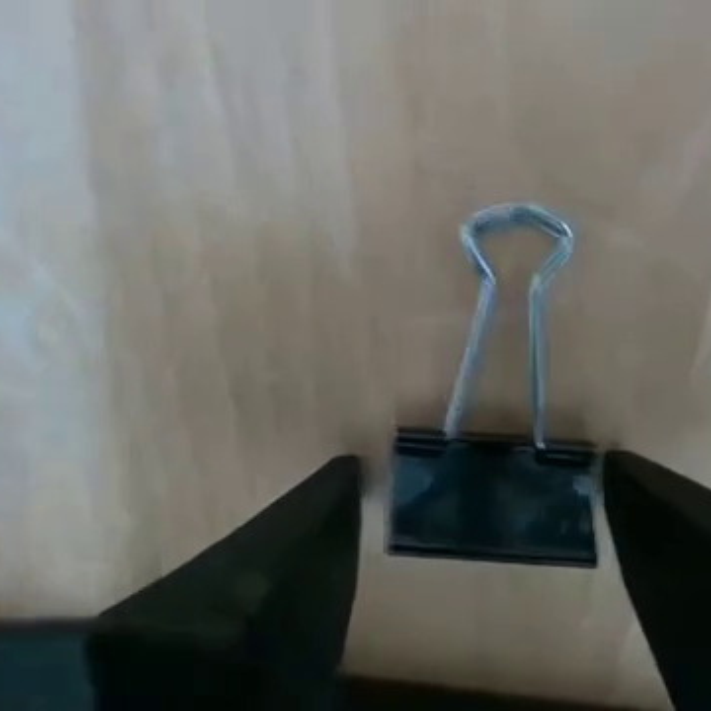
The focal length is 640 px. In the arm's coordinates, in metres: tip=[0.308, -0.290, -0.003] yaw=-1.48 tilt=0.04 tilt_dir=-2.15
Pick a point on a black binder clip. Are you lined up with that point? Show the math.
Black binder clip: pixel (490, 492)
Spot straight below the gripper: (479, 473)
Offset right in the image ≈ 0.001 m
Offset up in the image ≈ 0.002 m
Image right, in the arm's axes = (cos(yaw), sin(yaw)) = (cos(-1.48), sin(-1.48)) = (0.091, -0.996)
Image up, in the arm's axes = (-sin(yaw), cos(yaw)) = (0.996, 0.091)
Move = offset right * image right + offset up * image up = 0.001 * (0.091, -0.996) + 0.002 * (0.996, 0.091) = (0.002, -0.001) m
Goal = tip + move = (0.308, -0.290) + (0.002, -0.001) = (0.310, -0.291) m
Distance to move = sqrt(0.002^2 + (-0.001)^2) = 0.002 m
Lined up (within 0.02 m)? 0.002 < 0.02, so yes
